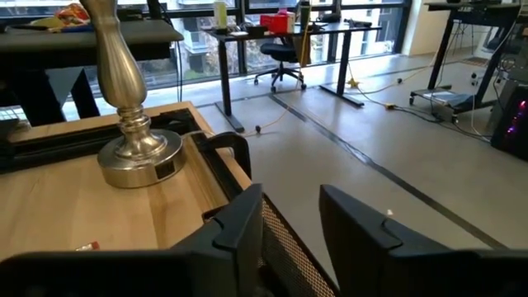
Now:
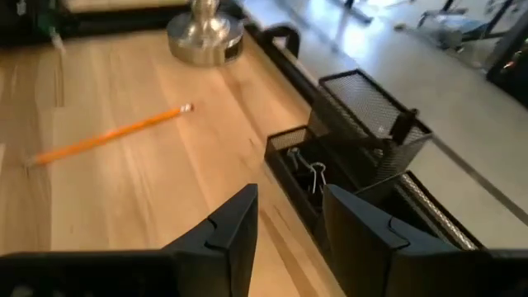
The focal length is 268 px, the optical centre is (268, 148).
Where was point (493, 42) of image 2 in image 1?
[487, 110]
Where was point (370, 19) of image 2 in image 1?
[362, 103]
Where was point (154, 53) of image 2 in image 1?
[85, 177]
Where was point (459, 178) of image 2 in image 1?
hidden
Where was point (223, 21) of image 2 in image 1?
[158, 139]
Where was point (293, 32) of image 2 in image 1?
[240, 138]
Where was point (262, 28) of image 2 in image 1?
[207, 138]
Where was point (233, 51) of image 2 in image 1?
[167, 168]
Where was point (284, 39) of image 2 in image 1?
[229, 147]
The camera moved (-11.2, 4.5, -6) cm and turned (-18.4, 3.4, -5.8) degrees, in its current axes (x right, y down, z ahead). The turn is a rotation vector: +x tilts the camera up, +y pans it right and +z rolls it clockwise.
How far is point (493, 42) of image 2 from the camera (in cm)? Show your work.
Match in image 1: (487, 110)
Lens distortion: small
Corrected for the turn = (487, 110) rotated by (18.4, -3.4, 5.8) degrees = (486, 43)
Parallax in x = 486 - 493 = -7 px, too small to triangulate
Depth by eye ≈ 259.1 cm
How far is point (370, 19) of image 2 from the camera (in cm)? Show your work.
Match in image 1: (362, 103)
Lens distortion: small
Corrected for the turn = (362, 103) rotated by (18.4, -3.4, 5.8) degrees = (362, 19)
Parallax in x = 362 - 370 = -8 px, too small to triangulate
Depth by eye ≈ 272.0 cm
